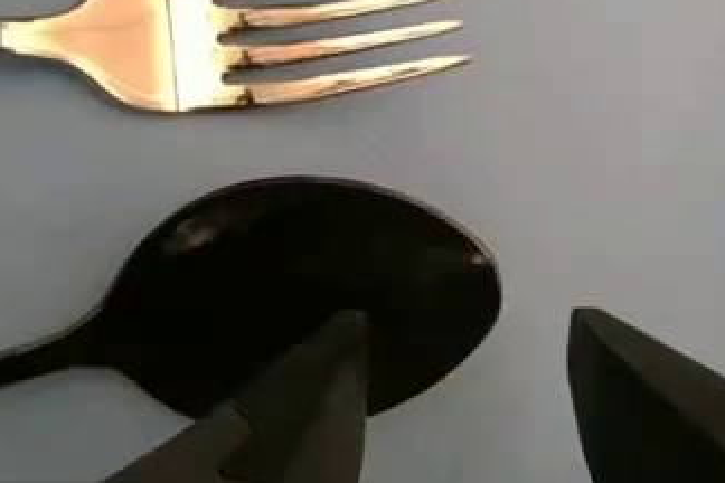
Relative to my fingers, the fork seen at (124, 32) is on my left.
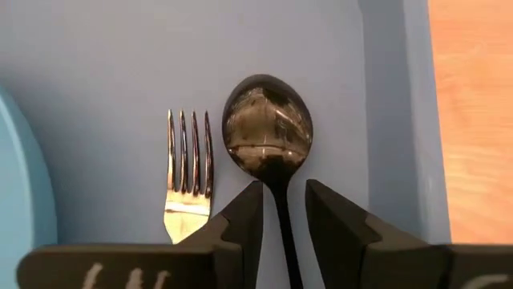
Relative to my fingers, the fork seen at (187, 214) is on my left.
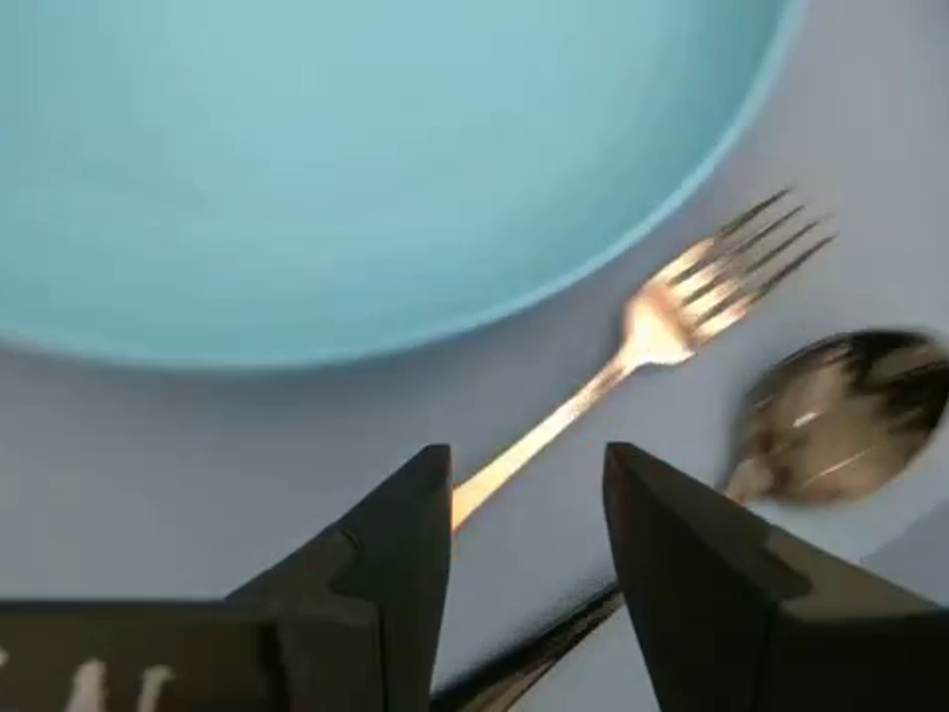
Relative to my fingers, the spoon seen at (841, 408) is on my right.
